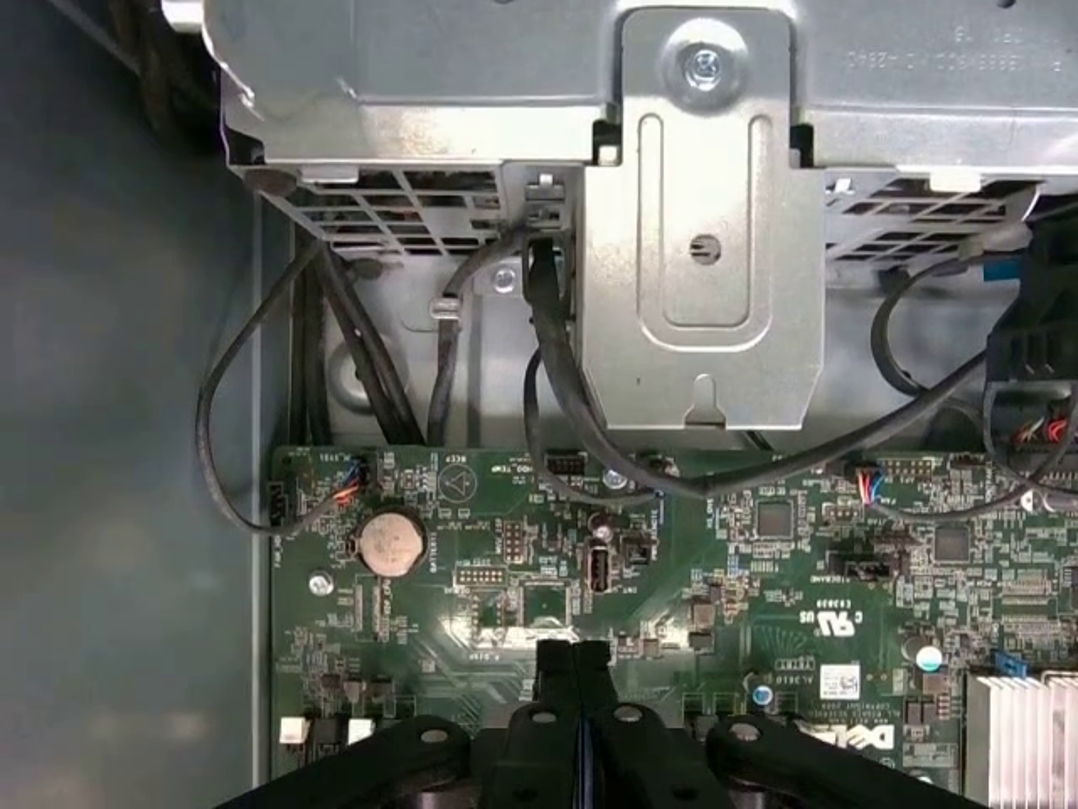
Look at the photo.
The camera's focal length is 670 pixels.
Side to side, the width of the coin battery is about 2.1 cm.
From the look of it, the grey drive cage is 13.2 cm from the camera.
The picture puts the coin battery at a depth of 20.9 cm.
